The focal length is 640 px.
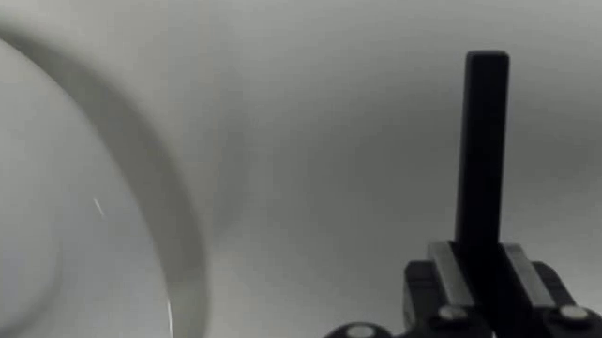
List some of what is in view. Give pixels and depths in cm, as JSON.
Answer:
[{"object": "slim black handle", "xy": [484, 149], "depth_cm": 15.5}]

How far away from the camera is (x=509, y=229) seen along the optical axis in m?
0.294

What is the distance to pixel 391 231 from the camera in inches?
11.41

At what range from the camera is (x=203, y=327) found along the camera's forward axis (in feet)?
1.003

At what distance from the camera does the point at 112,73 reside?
0.820 feet

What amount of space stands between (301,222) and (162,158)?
0.065m

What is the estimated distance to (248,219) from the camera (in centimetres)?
28.1

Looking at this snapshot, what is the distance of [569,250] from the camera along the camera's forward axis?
30.2 cm

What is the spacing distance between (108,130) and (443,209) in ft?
0.478

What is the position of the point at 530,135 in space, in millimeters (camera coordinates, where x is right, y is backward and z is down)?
(99, -272, -15)

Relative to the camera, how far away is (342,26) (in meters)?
0.247

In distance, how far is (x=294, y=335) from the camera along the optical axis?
0.312 metres

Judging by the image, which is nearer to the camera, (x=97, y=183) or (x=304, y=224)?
(x=97, y=183)

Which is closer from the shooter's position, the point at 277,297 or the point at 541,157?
the point at 541,157

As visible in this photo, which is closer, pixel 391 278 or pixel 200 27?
pixel 200 27

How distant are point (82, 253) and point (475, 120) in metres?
0.181

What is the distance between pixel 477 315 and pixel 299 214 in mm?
164

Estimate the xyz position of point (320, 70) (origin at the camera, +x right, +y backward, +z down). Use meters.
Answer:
(0.008, -0.254, -0.038)
